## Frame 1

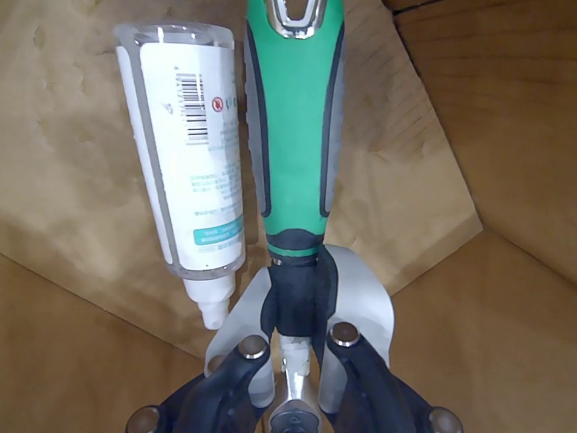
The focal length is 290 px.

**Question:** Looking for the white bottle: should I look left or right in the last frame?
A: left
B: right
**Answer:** A

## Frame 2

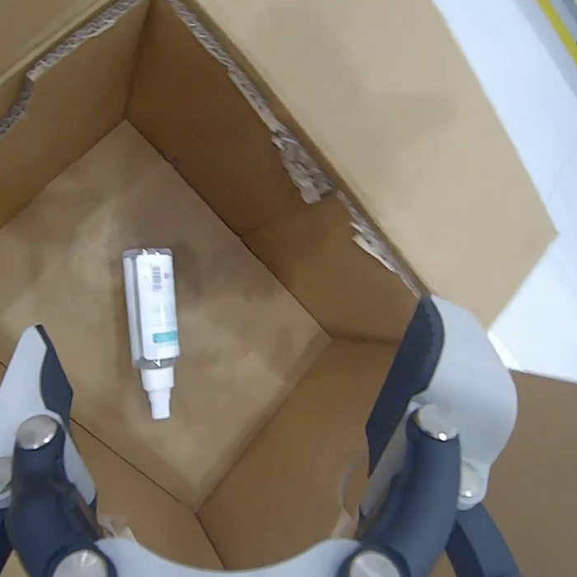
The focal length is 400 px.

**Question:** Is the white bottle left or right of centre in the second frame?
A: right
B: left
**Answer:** B

